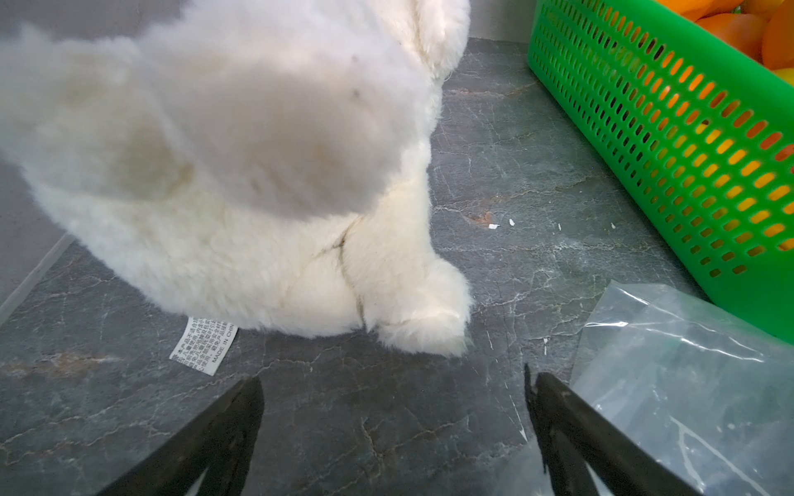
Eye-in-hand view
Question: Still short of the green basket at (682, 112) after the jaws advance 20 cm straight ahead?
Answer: no

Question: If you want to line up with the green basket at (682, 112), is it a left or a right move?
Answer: Confirmed: right.

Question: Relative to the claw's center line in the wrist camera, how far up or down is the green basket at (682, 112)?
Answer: You need 7.6 cm up.

